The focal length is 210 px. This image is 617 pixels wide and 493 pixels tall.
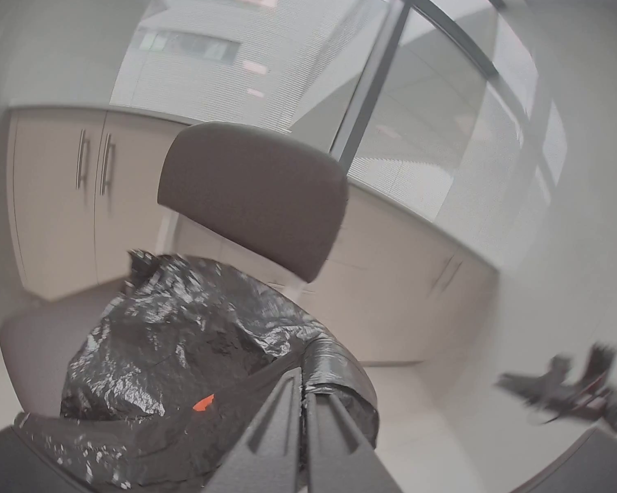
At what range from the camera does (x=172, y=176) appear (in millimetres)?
378

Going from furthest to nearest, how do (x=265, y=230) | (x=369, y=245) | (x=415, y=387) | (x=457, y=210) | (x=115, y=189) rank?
(x=457, y=210) → (x=415, y=387) → (x=369, y=245) → (x=115, y=189) → (x=265, y=230)

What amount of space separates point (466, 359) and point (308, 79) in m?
1.53

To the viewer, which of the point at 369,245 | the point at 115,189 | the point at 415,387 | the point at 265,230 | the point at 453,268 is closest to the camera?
the point at 265,230

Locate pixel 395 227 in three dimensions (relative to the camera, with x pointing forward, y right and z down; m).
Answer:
(0.636, 0.272, -0.062)

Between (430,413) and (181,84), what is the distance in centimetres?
188.5

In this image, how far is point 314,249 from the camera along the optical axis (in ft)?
1.07

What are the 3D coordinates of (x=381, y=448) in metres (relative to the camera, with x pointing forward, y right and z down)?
(0.612, 0.312, 0.810)

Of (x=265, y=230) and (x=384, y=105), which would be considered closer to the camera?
(x=265, y=230)

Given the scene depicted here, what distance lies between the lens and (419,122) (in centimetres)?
93.5

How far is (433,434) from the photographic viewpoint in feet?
2.38

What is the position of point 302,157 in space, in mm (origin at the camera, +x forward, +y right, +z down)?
(314, -8, -137)

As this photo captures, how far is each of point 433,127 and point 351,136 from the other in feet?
1.62

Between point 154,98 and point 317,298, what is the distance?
3.032ft

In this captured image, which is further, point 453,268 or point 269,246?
point 453,268

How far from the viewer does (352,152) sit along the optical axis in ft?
3.04

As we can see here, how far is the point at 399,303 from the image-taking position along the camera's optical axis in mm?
791

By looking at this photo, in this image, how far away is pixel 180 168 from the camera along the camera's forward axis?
371 millimetres

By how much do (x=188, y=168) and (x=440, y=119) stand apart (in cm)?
126.8

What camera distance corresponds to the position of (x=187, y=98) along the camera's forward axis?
24.15 inches

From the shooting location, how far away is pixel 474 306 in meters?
0.93

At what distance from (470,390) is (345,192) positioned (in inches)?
47.48
